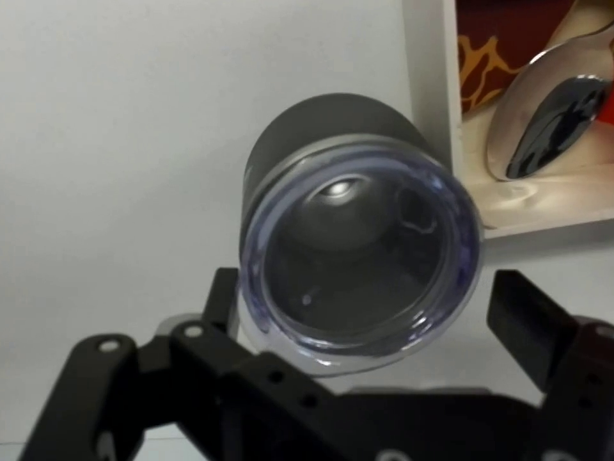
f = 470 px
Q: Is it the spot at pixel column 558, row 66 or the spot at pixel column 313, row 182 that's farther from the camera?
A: The spot at pixel column 558, row 66.
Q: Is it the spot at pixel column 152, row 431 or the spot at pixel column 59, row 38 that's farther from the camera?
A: The spot at pixel column 152, row 431.
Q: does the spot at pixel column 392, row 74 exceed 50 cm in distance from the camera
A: No.
